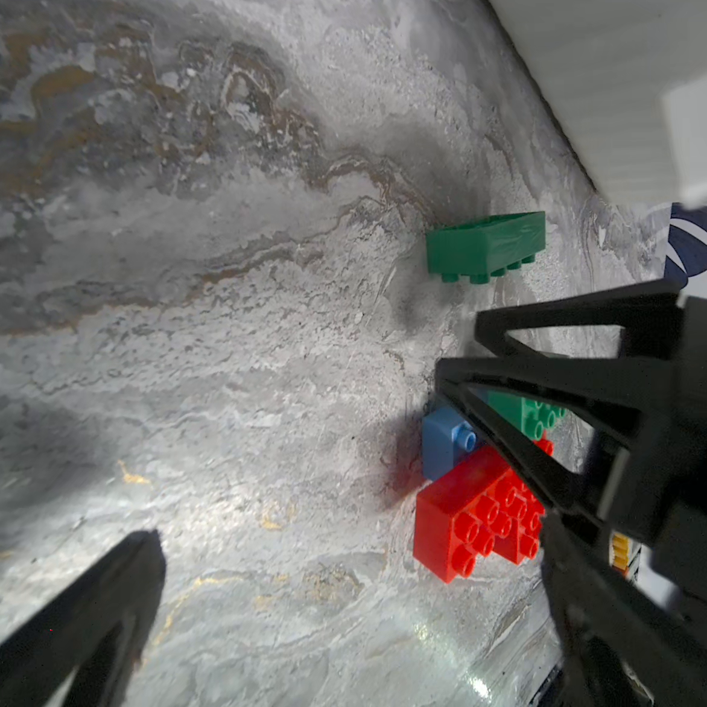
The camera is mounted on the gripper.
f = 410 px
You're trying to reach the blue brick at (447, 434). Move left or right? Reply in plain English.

Right, judging by the image.

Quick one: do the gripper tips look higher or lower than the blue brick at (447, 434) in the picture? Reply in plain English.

The gripper tips are lower in the picture.

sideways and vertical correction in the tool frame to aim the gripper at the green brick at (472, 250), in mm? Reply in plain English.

It's 55 millimetres to the right and 34 millimetres up in the gripper's frame.

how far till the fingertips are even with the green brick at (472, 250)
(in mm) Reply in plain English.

Approximately 117 millimetres.

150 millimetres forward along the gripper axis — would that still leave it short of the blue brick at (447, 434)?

no

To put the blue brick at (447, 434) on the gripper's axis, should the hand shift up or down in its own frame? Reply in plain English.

In the gripper's frame, the vertical direction toward the blue brick at (447, 434) is down.

